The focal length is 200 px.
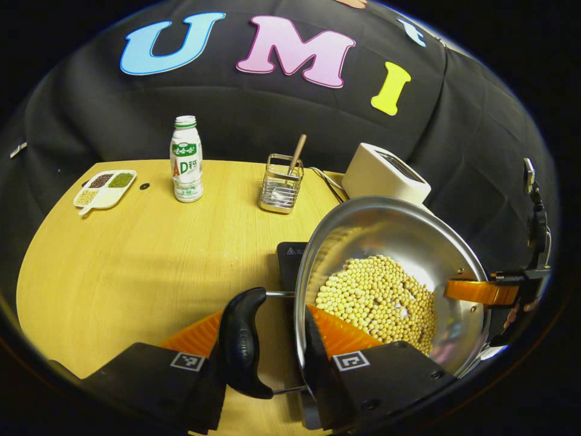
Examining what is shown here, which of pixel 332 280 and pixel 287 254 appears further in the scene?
pixel 287 254

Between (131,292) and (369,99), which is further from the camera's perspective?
(369,99)

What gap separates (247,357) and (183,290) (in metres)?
0.216

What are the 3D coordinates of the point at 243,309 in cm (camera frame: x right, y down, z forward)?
(-2.7, 6.4, 10.4)

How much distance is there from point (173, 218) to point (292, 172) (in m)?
0.276

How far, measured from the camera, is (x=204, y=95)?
44.1 cm

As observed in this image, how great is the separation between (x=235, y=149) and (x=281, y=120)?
199 mm

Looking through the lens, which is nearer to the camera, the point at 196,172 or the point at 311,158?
the point at 196,172

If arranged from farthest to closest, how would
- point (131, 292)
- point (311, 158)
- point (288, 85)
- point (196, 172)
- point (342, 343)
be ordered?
1. point (311, 158)
2. point (288, 85)
3. point (196, 172)
4. point (131, 292)
5. point (342, 343)

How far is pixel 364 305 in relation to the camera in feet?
0.607

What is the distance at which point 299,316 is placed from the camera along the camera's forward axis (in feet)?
0.323

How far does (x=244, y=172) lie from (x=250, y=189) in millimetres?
92

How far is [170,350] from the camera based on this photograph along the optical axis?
0.055m

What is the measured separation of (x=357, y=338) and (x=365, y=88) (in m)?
0.781

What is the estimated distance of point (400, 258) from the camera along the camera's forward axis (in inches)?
9.55

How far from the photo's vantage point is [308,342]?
84mm

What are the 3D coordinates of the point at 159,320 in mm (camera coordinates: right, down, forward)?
(-175, 161, 185)

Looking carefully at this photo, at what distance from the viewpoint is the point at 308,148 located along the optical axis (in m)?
0.686

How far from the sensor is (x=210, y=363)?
5.8 centimetres

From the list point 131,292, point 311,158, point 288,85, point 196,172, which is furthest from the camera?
point 311,158

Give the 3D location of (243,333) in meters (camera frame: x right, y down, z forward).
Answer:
(-0.024, 0.072, 0.087)

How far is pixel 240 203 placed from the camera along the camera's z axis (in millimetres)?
419

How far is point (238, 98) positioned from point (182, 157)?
35.8cm
